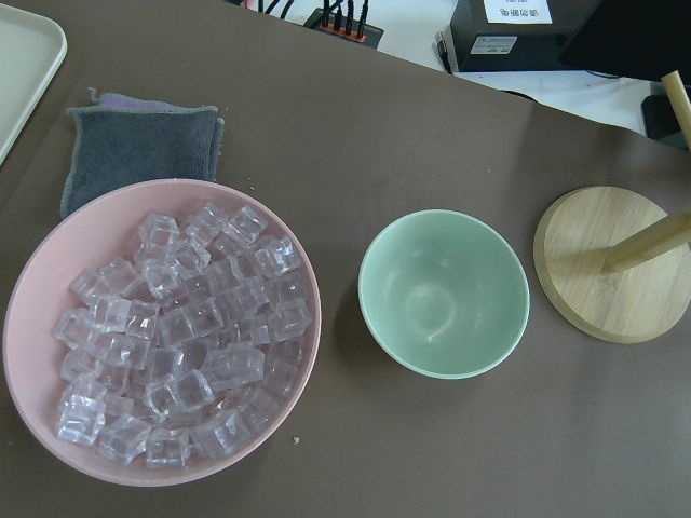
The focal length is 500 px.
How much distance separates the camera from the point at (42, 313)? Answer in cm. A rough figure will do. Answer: ~34 cm
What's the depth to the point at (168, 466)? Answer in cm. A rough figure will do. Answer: ~31 cm
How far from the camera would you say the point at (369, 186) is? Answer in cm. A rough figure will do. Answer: ~47 cm
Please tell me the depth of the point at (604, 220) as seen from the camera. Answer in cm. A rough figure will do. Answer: ~47 cm
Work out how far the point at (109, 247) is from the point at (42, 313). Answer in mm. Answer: ~65 mm
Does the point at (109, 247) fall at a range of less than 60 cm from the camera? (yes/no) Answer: yes
